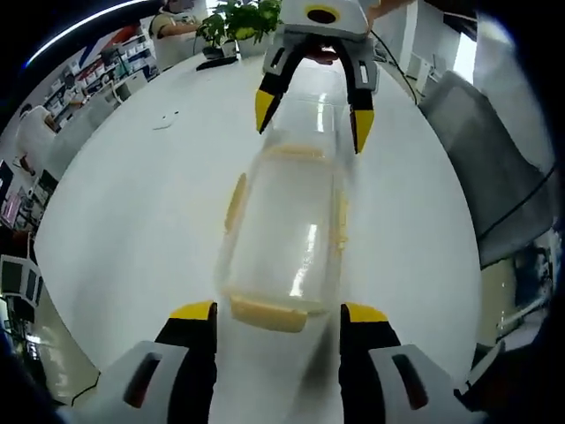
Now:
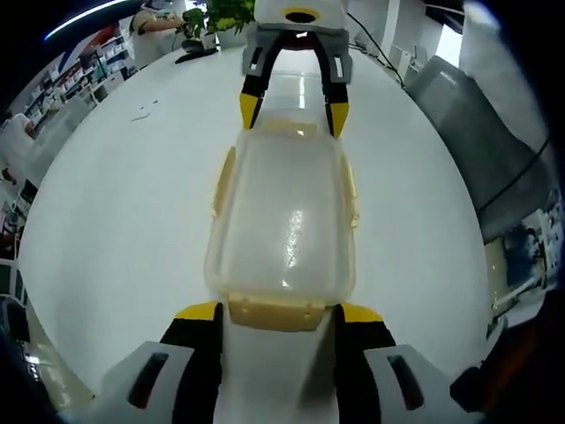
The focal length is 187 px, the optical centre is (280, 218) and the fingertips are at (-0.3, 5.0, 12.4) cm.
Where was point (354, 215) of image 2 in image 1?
[342, 239]
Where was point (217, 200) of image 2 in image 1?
[228, 218]
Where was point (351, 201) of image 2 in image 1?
[340, 227]
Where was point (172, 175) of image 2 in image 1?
[191, 188]
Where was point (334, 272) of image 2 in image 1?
[319, 284]
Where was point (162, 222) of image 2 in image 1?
[179, 230]
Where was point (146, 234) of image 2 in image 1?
[164, 239]
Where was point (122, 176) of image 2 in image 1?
[143, 183]
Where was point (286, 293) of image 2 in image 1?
[278, 298]
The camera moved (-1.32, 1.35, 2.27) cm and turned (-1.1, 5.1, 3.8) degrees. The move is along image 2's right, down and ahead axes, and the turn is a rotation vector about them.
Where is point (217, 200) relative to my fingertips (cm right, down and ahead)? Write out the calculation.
Match in image 1: (228, 218)
Lens distortion: small
Without the rotation = (228, 218) rotated by (1.1, -5.1, -3.8) degrees = (210, 218)
Shift in y = 218 - 200 = 18 px
Pixels from centre = 218 - 218 = 0 px
Depth = (focal length × move down - pixels from centre × move ahead) / shift = (187 × 1.35 - 0 × 2.27) / 18 = (252.45 - 0) / 18 = 252.45 / 18 = 14.0 cm
Right of the camera ≈ -4.9 cm
Down from the camera ≈ -1.4 cm
Offset = (right, down, depth) - fingertips = (-4.9, -1.4, 14.0) - (-0.3, 5.0, 12.4) = (-4.6, -6.4, 1.6) cm
If I closed now, would that point be between the fingertips? no
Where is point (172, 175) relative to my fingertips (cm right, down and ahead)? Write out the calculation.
Match in image 1: (191, 188)
Lens distortion: too large to triangulate
Depth ≈ 17.7 cm
Right of the camera ≈ -11.8 cm
Down from the camera ≈ -4.8 cm
Offset = (right, down, depth) - fingertips = (-11.8, -4.8, 17.7) - (-0.3, 5.0, 12.4) = (-11.5, -9.8, 5.3) cm
If I closed now, would that point be between the fingertips? no
